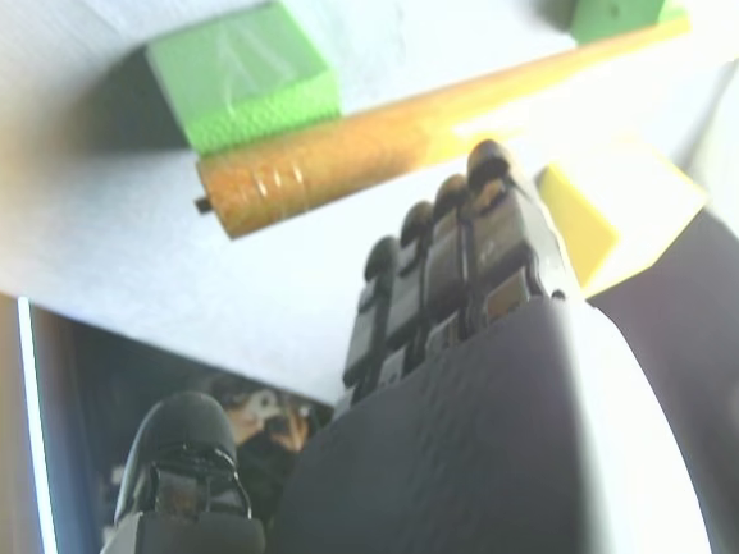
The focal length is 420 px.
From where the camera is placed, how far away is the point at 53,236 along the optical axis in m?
0.208

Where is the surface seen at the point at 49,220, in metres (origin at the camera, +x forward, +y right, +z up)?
(0.201, -0.146, 0.025)

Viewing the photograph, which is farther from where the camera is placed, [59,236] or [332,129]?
[59,236]

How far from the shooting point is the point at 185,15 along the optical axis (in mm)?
165

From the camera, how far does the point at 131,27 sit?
16.2 centimetres

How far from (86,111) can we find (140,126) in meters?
0.020

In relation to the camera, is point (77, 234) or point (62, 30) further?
point (77, 234)

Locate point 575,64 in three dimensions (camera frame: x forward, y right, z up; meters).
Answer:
(0.173, 0.084, 0.087)

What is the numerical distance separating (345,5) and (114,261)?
6.79 inches

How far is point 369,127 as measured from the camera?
151 millimetres

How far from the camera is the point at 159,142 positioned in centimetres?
19.8

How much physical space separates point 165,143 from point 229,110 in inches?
3.08

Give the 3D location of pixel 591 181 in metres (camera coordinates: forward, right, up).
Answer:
(0.339, 0.180, 0.078)

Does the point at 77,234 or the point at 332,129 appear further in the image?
the point at 77,234

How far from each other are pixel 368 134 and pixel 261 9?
2.74 inches

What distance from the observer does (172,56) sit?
15.6 cm

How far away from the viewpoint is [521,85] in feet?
0.546

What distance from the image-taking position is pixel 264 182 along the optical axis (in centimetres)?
14.0

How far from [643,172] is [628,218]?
0.063 metres

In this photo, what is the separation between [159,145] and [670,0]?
9.57 inches

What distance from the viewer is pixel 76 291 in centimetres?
23.7
